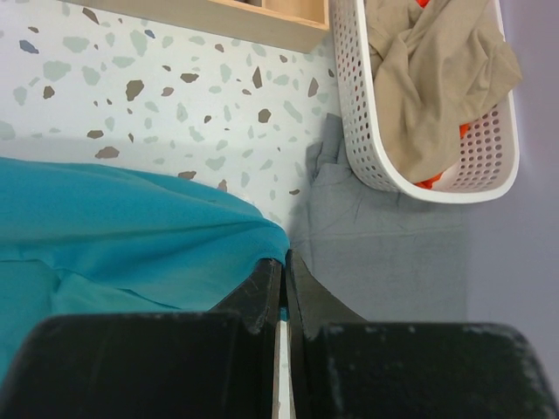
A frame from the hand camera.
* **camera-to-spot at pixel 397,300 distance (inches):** 17.4
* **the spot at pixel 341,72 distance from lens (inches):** 16.3
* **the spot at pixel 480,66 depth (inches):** 15.9
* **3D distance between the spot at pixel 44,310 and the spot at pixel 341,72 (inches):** 15.2
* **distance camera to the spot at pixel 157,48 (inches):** 14.0
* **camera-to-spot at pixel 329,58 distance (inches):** 17.5
